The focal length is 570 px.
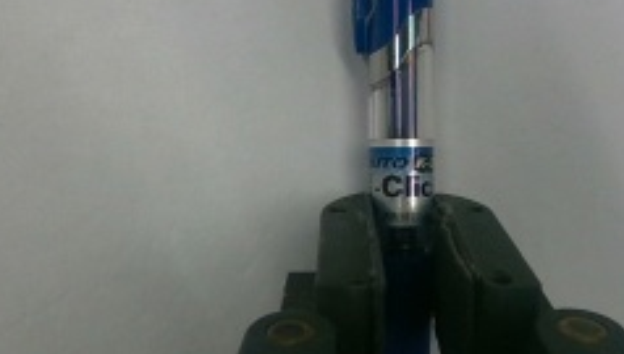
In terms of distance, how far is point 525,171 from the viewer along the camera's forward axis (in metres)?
0.111

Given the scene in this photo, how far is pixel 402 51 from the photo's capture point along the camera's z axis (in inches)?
3.34

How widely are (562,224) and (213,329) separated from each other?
2.84 inches

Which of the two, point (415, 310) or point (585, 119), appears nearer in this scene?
point (415, 310)

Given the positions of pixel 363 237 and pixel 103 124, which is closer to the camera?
pixel 363 237

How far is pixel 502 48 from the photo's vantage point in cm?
10.9

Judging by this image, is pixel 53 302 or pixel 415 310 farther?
pixel 53 302

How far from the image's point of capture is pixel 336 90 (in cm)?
10.7

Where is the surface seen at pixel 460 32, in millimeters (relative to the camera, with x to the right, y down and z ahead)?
(28, -27, 108)

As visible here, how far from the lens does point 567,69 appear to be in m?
0.110

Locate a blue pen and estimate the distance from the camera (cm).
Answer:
[397, 93], 8.5 cm

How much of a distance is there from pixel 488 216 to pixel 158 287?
0.201 feet

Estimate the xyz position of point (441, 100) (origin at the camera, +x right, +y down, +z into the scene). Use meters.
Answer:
(0.025, -0.015, 0.109)

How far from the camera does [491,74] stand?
4.30 inches

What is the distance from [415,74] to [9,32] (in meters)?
0.070

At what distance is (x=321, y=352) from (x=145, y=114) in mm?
61

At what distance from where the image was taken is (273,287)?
0.108m

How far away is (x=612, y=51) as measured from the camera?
4.36 inches
